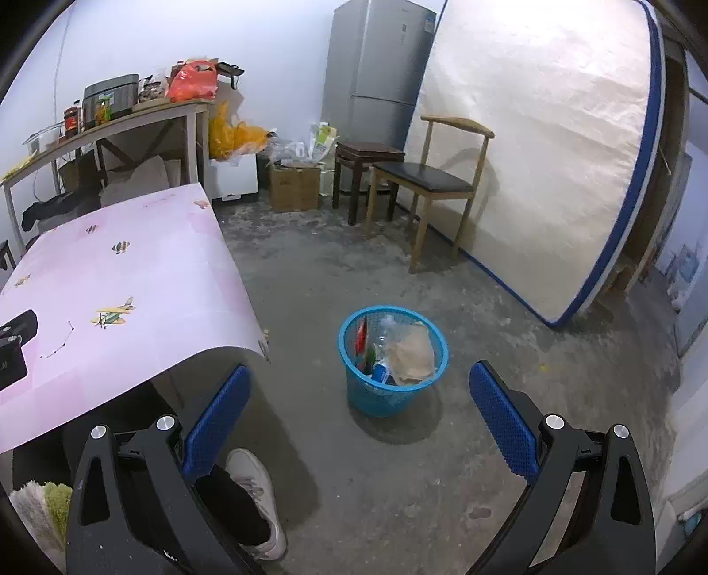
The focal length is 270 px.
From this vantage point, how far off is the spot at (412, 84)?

1.52 m

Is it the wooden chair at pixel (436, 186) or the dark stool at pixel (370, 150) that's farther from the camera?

the dark stool

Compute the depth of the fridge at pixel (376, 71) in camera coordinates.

1.38 m

